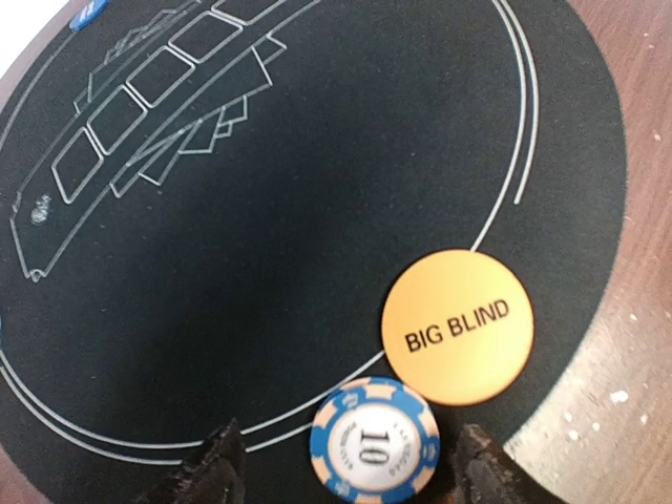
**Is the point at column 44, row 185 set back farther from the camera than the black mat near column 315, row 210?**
yes

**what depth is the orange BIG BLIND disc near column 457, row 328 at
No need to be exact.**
about 4 inches

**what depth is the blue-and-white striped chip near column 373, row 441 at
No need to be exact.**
about 4 inches

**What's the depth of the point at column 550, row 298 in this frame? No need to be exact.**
about 4 inches

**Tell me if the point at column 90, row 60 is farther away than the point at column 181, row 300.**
yes

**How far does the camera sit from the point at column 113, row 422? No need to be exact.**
about 5 inches

